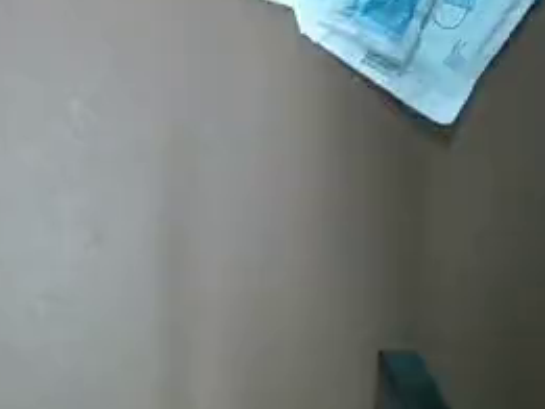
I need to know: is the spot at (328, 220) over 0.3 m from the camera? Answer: yes
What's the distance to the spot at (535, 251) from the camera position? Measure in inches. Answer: roughly 26.6 in
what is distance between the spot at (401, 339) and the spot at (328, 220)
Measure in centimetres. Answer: roughly 11.7 cm
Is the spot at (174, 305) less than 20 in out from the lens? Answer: no
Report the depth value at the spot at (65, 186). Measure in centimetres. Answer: roughly 63.0 cm
